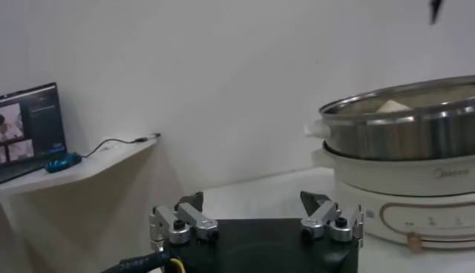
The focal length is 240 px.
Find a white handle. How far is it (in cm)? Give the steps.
Pixel: (317, 130)
Edge pixels: (304, 129), (329, 129)
Size in the image = 329 - 304 = 25 px
Physical size ~ 4.6 cm
Distance from the camera = focal length * physical size / size in the image = 240 * 4.6 / 25 = 44.2 cm
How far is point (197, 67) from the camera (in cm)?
76.2
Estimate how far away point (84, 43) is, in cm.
78.7
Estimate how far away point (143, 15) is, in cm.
74.8
